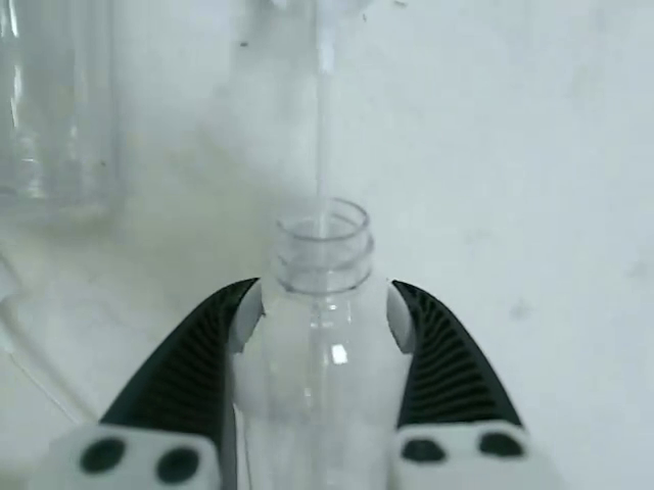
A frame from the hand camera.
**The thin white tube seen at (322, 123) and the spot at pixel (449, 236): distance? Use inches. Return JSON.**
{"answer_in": 2.1}

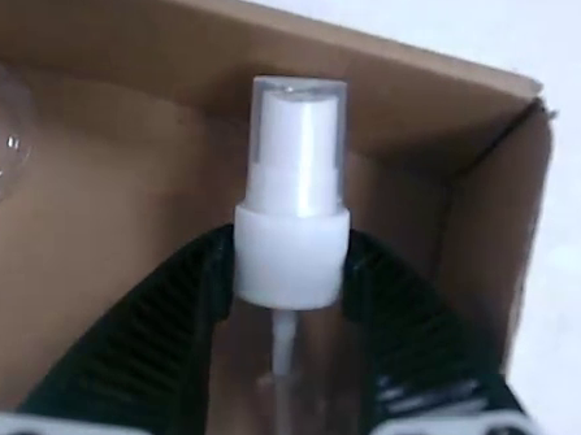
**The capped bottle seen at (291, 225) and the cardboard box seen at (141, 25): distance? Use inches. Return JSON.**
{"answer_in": 2.1}

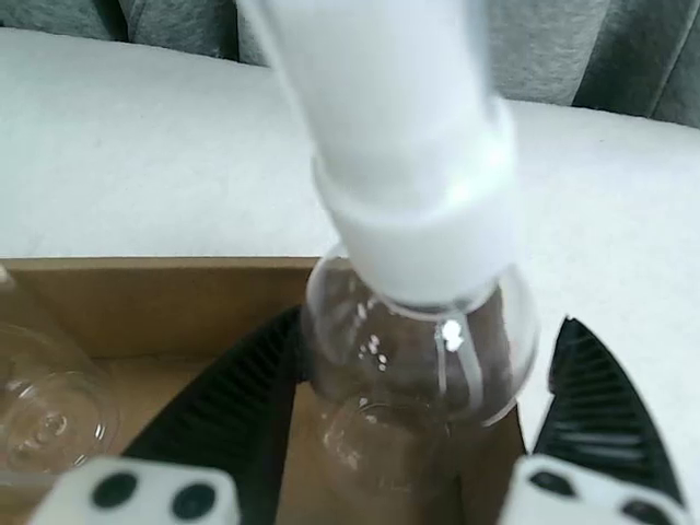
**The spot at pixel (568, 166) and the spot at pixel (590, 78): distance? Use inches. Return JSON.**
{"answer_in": 3.4}

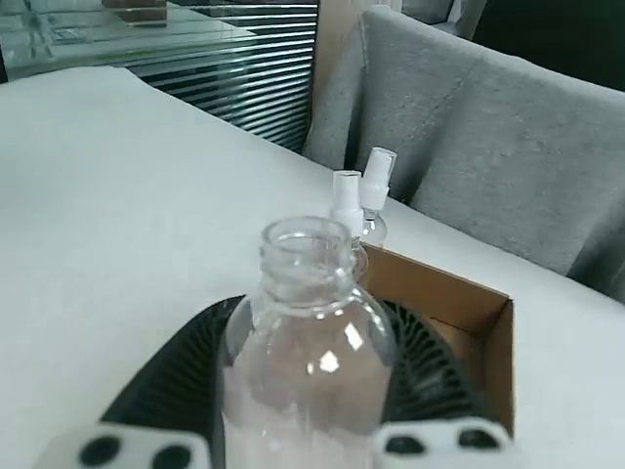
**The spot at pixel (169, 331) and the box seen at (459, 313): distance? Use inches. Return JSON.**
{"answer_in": 9.5}

